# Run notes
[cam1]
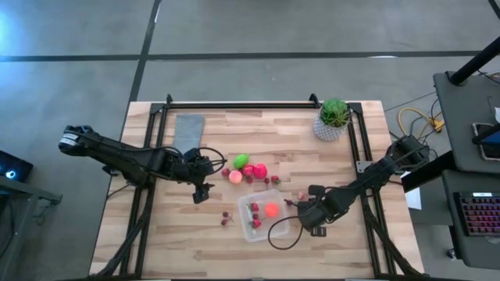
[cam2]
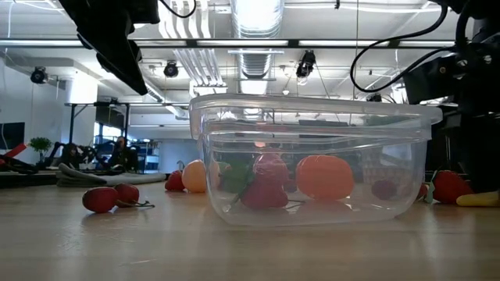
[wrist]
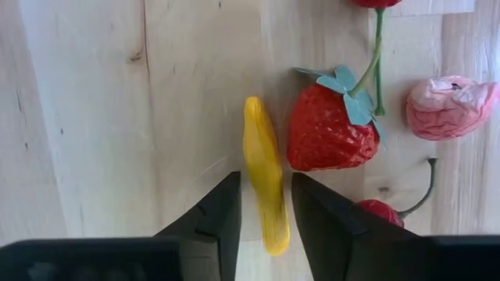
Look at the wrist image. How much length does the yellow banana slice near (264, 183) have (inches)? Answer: 2.6 inches
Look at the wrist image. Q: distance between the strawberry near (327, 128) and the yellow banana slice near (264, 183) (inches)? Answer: 1.4 inches
